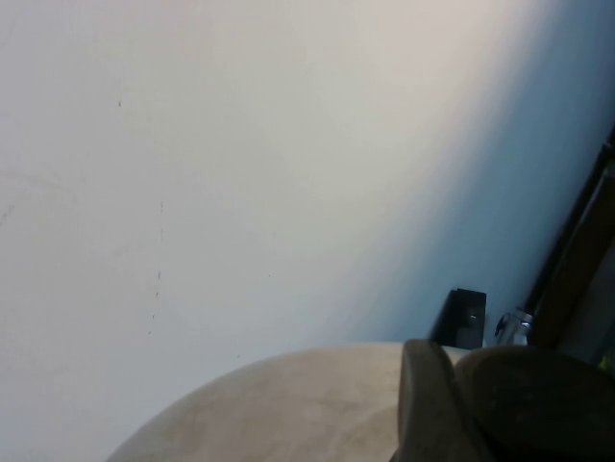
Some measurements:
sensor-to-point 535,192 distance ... 1.14 m.
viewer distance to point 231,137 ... 0.44 m.
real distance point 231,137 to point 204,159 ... 0.03 m.
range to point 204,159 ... 0.43 m.
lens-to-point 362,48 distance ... 0.51 m.
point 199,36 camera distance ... 0.38 m.
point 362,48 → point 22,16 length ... 0.30 m.
